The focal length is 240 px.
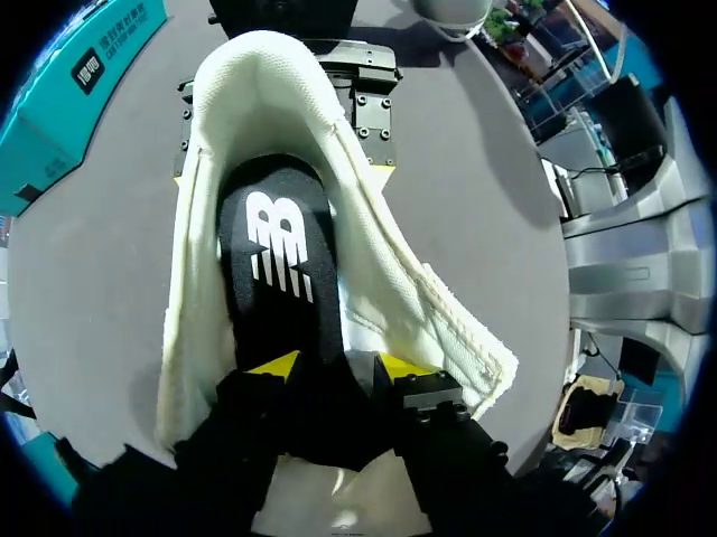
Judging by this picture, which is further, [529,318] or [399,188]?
[529,318]

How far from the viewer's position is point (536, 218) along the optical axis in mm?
221

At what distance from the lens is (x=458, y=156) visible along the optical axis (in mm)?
201

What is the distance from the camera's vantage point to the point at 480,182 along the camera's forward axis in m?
0.203

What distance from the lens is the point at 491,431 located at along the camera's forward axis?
184 mm

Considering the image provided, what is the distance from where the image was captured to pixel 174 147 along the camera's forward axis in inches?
5.68

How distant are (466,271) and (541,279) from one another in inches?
5.08

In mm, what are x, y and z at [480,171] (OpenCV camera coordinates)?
(134, -100, 205)

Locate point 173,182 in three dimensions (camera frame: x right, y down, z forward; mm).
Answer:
(-143, -69, 143)

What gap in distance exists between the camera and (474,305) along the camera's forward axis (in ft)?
0.616

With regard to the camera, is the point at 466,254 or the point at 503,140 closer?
the point at 466,254

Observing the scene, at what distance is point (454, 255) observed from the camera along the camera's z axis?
7.37 inches

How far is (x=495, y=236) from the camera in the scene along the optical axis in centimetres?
20.1

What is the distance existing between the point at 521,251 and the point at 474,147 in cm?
12.4

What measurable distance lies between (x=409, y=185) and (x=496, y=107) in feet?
0.757

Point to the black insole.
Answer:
(281, 258)

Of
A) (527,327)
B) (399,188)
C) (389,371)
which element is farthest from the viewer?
(527,327)

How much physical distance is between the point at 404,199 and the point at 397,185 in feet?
0.045
